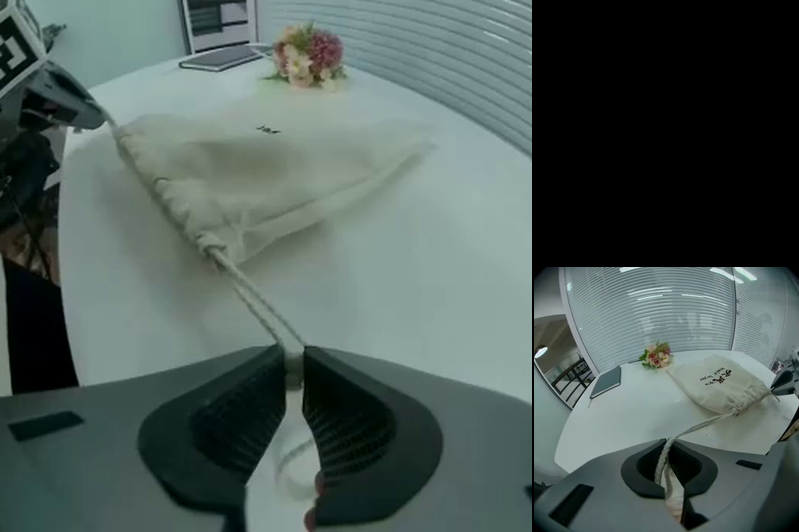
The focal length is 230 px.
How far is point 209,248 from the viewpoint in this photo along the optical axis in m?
0.15

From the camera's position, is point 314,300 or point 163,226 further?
point 163,226

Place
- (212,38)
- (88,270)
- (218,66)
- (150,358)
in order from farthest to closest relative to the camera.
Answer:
(212,38)
(218,66)
(88,270)
(150,358)

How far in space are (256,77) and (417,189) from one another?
0.39 metres

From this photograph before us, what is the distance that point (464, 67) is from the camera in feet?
0.77

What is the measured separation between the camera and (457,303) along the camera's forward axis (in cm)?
13.7

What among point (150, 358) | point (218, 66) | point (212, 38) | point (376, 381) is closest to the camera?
point (376, 381)

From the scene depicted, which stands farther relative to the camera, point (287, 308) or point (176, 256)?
point (176, 256)

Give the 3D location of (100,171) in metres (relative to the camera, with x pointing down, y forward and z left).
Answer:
(-0.109, 0.248, 0.207)

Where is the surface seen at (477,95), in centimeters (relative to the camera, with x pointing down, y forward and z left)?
(-29.2, 24.7, -37.1)

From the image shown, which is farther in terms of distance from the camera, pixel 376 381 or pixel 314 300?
pixel 314 300

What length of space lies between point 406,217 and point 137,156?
247mm

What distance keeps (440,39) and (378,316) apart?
1.650 ft

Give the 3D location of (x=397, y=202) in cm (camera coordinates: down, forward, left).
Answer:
(-5.6, 18.6, -11.8)

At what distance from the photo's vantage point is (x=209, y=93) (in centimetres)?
34.2

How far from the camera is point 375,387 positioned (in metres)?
0.07

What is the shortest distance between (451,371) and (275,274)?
13.3cm

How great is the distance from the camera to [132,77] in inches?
18.54

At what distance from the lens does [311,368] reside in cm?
9.9

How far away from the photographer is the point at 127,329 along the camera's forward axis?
0.15 m

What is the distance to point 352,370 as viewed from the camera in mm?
84

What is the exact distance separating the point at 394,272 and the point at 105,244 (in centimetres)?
23.6

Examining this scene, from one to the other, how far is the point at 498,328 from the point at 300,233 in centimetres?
16.7
